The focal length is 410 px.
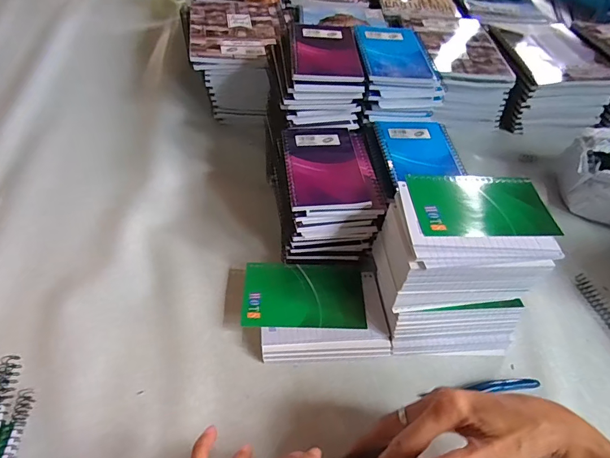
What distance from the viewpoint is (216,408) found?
374mm

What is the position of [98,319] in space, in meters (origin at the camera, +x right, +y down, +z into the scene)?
(-0.213, 0.094, 0.422)

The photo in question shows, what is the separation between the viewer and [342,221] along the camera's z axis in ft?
1.381

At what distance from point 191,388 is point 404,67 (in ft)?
1.389

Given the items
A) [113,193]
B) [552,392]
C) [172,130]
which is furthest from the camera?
[172,130]

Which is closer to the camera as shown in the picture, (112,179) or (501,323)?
(501,323)

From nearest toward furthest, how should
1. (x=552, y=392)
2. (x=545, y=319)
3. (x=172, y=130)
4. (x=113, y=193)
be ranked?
(x=552, y=392), (x=545, y=319), (x=113, y=193), (x=172, y=130)

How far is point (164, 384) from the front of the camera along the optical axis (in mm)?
386

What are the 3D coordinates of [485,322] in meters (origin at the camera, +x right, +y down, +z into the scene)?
(0.185, 0.095, 0.420)

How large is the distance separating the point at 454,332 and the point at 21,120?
676 millimetres

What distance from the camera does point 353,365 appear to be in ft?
1.377

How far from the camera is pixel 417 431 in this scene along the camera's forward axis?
0.289m

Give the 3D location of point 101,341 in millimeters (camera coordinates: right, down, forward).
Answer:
(-202, 112, 408)

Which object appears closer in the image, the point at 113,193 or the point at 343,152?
the point at 343,152

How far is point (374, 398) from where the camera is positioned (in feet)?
1.287

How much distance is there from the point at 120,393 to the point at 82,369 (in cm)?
4.5

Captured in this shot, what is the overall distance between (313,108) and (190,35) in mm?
267

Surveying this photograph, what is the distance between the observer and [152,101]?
67.9 cm

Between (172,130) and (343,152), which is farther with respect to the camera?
(172,130)

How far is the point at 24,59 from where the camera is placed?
2.428 ft

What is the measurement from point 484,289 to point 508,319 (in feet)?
0.211

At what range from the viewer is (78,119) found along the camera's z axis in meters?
0.637

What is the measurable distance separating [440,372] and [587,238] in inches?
12.76
